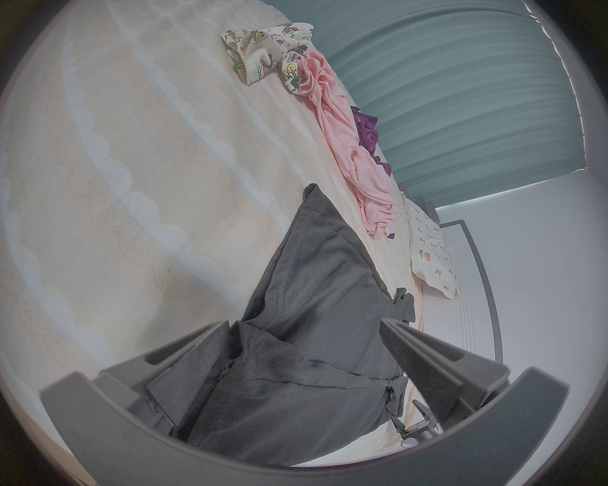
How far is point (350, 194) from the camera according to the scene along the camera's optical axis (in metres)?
0.301

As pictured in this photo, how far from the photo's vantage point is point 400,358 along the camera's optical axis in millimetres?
67

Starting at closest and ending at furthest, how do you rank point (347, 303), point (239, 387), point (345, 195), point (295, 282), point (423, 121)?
1. point (239, 387)
2. point (295, 282)
3. point (347, 303)
4. point (345, 195)
5. point (423, 121)

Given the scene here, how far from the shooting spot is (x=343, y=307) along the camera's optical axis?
0.196m

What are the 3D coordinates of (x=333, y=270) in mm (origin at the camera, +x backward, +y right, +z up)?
(-191, 35, -32)

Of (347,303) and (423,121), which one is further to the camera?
(423,121)

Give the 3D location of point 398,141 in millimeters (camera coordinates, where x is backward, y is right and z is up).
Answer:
(-1126, 796, 852)

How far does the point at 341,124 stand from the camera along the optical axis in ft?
0.937

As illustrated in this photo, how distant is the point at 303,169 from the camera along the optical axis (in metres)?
0.198

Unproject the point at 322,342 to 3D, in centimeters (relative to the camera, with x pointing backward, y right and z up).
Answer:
(-15.6, 2.0, -10.4)

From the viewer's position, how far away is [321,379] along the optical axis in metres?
0.141

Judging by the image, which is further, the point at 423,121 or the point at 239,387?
the point at 423,121

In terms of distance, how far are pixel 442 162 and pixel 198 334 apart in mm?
1771

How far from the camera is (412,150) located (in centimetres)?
112.0

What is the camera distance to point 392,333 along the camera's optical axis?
7.7 centimetres

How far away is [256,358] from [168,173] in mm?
140

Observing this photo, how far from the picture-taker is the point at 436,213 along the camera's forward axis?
1.258 m

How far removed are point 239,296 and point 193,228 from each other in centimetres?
5.6

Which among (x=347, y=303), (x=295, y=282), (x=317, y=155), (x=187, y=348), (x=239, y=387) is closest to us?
(x=187, y=348)

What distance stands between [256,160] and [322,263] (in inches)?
4.93

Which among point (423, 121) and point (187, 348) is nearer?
point (187, 348)

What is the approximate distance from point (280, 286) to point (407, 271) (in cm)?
67.0

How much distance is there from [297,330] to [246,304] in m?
0.054
